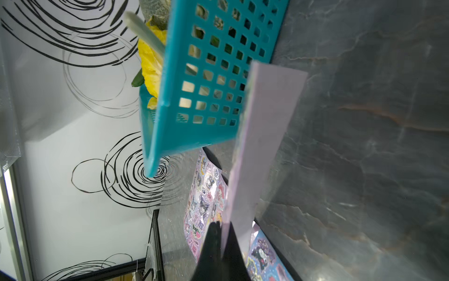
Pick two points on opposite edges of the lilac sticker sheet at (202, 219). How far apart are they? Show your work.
Real size ≈ 16.2 cm
Edges: (195, 260), (212, 163)
Size in pixels = √((212 - 195)² + (260 - 163)²) = 98 px
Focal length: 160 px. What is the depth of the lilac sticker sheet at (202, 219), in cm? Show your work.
Distance from the camera = focal length × real size / size in pixels = 160 × 16.2 / 98 = 26.4 cm
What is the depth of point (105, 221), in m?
0.588
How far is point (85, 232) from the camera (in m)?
0.571
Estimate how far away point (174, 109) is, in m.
0.104
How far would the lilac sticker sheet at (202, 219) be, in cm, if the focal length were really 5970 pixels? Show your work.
Distance from the camera = focal length × real size / size in pixels = 5970 × 16.2 / 98 = 986.9 cm
